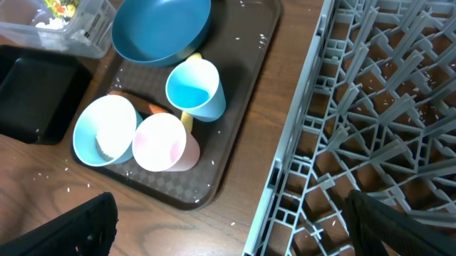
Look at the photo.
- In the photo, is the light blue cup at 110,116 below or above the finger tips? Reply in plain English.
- In the photo, the light blue cup at 110,116 is above the finger tips.
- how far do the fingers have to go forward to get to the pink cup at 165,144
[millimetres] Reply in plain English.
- Depth-wise, along the approach, the pink cup at 165,144 lies in front of the fingers by 243mm.
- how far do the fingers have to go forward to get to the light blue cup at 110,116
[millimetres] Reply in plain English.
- Depth-wise, along the approach, the light blue cup at 110,116 lies in front of the fingers by 307mm.
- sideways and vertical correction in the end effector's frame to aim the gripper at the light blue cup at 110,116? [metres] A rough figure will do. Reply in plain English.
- To line the gripper up with the light blue cup at 110,116 in its own frame, it should move 0.21m to the left and 0.08m down.
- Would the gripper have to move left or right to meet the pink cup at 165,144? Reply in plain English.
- To reach the pink cup at 165,144, the hand has to go left.
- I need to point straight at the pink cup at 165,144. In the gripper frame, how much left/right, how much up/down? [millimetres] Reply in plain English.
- The alignment correction needed for the pink cup at 165,144 in the gripper frame is 95mm to the left and 104mm down.
